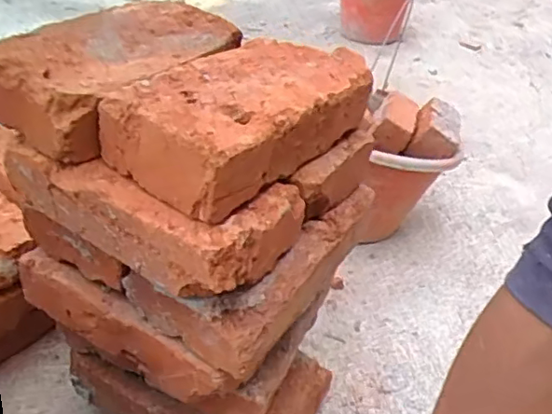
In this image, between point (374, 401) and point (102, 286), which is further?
point (374, 401)

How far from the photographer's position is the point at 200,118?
360 mm

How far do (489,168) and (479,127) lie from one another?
159mm

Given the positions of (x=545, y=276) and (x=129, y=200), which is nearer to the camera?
(x=545, y=276)

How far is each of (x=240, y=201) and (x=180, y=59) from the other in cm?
12.7

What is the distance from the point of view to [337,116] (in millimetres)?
431

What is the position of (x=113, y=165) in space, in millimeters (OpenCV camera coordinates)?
(-108, -28, 389)

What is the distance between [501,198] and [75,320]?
0.773 meters

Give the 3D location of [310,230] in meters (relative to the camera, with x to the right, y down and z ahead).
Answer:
(0.026, 0.018, 0.446)

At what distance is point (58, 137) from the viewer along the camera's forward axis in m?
0.371

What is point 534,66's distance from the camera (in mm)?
1525

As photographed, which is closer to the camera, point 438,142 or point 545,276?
point 545,276

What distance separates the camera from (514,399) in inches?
9.23

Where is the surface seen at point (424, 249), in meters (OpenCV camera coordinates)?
(0.217, 0.062, 0.868)

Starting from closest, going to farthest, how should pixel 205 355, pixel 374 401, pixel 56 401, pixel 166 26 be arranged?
pixel 205 355
pixel 166 26
pixel 56 401
pixel 374 401

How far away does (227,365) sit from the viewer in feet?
1.297

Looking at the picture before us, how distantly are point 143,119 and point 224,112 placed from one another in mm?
52

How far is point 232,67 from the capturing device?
16.86 inches

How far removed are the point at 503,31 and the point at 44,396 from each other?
1.594 m

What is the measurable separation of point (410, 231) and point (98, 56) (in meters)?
0.607

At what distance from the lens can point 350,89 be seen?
43.1 centimetres

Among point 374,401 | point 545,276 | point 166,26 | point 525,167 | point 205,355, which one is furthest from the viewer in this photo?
point 525,167

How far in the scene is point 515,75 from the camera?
1457 mm
